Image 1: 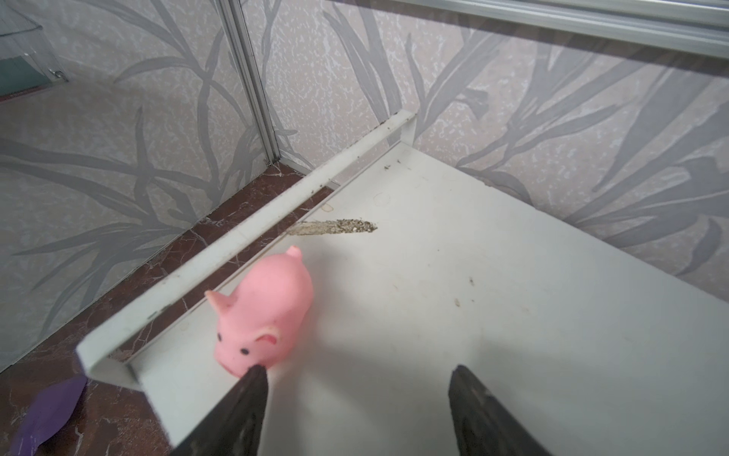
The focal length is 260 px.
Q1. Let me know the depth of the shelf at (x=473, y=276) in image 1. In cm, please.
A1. 13.0 centimeters

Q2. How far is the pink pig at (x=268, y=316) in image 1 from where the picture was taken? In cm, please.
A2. 9.4 centimeters

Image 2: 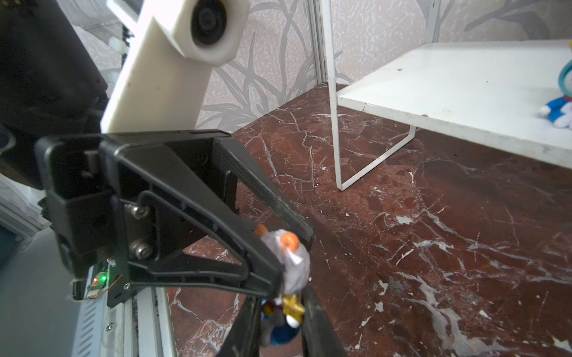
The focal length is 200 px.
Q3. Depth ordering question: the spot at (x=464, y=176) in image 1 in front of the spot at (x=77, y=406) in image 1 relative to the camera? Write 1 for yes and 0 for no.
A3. 1

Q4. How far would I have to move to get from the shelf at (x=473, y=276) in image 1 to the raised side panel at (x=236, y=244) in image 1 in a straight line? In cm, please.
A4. 11.5 centimeters

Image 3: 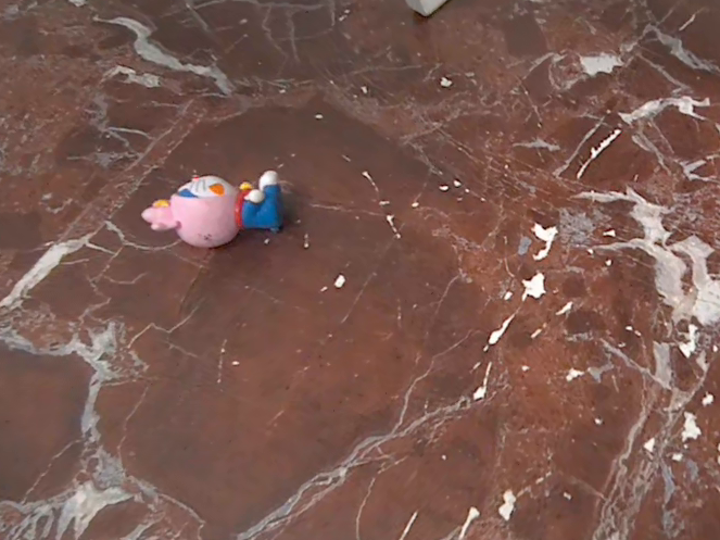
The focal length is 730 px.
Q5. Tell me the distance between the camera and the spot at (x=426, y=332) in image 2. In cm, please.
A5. 20.2 centimeters

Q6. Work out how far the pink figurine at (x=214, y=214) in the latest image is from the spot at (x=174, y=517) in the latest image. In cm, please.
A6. 11.2 centimeters

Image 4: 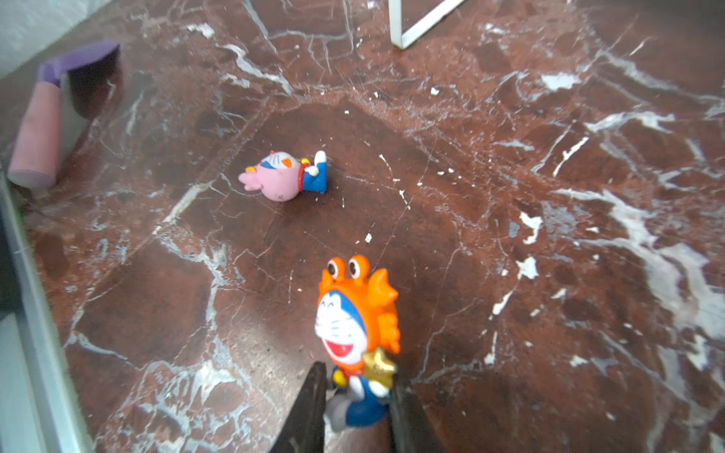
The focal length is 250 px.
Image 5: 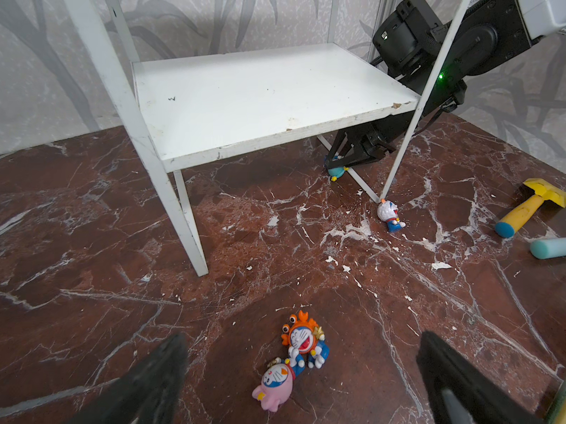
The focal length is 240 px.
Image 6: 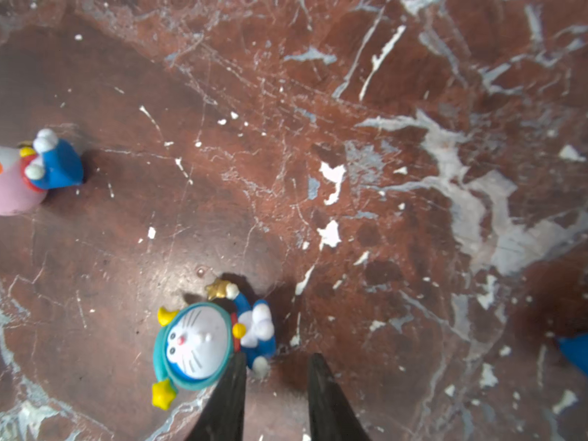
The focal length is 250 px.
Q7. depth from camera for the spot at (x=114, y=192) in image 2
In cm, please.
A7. 9.0 centimeters

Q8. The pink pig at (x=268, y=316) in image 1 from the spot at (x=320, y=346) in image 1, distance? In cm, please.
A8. 3.0 centimeters

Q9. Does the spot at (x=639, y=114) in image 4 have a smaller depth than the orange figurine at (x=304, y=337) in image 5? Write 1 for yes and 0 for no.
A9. 1

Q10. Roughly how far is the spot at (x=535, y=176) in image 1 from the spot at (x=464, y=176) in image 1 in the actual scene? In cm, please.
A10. 30.1 centimeters

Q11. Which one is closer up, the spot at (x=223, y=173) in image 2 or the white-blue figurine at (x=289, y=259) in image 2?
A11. the white-blue figurine at (x=289, y=259) in image 2

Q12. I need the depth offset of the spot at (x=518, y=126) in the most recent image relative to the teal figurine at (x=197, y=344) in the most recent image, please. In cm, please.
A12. 2.0 centimeters

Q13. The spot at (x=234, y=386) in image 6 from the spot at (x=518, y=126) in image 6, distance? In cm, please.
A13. 13.7 centimeters

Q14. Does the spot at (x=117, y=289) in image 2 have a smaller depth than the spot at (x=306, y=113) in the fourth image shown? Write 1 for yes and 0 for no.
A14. 0

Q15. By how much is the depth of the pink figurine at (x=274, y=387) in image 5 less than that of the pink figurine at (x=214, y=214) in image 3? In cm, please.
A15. 12.9 centimeters

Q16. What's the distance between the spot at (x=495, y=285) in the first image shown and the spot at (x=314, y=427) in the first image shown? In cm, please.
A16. 10.0 centimeters

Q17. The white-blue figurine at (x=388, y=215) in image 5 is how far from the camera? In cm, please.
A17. 33.9 centimeters

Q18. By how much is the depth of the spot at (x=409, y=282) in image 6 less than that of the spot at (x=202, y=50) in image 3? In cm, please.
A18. 33.9 centimeters

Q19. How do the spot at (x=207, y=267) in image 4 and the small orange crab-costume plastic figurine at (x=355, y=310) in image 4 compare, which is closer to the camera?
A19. the small orange crab-costume plastic figurine at (x=355, y=310) in image 4

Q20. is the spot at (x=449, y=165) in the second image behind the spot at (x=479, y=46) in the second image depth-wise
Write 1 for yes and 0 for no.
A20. 1

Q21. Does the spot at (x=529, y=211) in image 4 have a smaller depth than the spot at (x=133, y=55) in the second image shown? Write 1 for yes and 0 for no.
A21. 0

